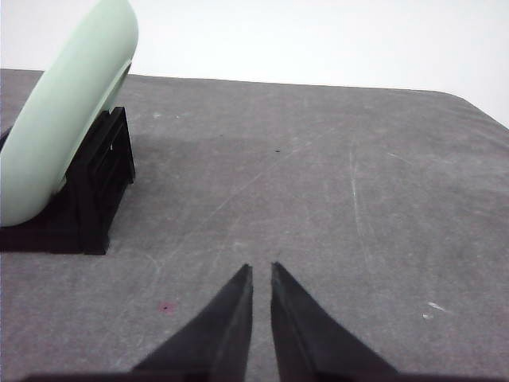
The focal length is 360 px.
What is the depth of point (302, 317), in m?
0.075
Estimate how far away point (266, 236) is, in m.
0.315
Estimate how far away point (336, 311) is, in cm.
25.3
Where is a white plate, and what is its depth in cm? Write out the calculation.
Pixel: (80, 87)
Edge pixels: (32, 93), (88, 128)
Span in pixels = √((88 − 32)² + (128 − 93)²) = 66 px
Actual span ≈ 4.1 cm
Distance = focal length × actual span ÷ span in pixels = 360 × 4.1 ÷ 66 = 22.4 cm
